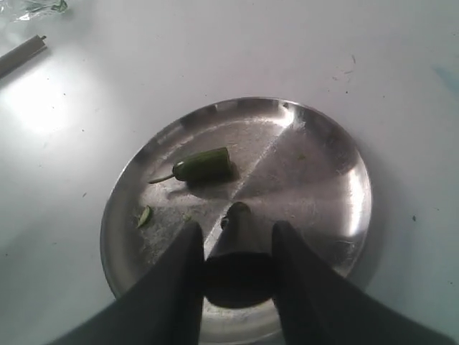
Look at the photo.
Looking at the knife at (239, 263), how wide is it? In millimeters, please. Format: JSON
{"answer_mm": 23}
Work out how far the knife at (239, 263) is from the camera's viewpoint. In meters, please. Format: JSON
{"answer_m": 0.107}
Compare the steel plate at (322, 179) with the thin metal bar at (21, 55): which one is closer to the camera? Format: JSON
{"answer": "steel plate"}
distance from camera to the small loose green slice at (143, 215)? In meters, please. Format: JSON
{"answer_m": 0.345}
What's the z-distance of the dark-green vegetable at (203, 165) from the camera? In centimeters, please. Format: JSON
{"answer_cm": 34.5}
